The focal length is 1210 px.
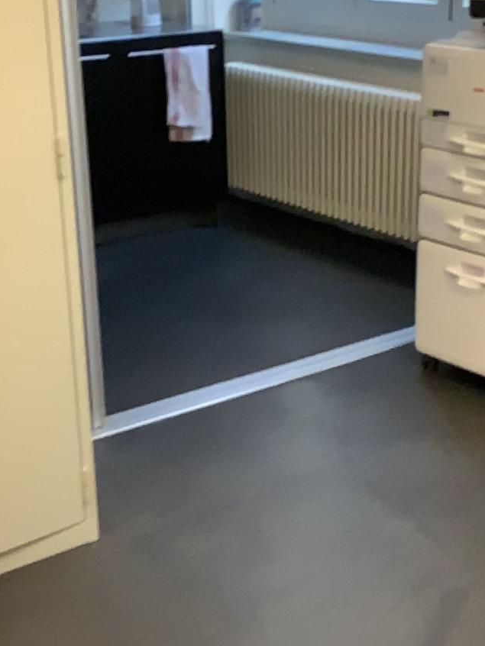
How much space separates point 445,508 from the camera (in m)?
3.07

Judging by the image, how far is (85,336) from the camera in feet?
9.41

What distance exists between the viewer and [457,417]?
3603 mm

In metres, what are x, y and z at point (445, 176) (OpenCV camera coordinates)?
(0.63, -0.45, 3.73)

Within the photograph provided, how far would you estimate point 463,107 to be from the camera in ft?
11.9

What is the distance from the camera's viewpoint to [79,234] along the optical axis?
9.13 ft

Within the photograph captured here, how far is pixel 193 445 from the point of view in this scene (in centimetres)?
345

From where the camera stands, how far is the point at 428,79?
3.74 metres

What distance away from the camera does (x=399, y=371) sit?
3.96m

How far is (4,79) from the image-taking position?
2.52 metres

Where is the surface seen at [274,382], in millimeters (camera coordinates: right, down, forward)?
(102, 191, 3873)
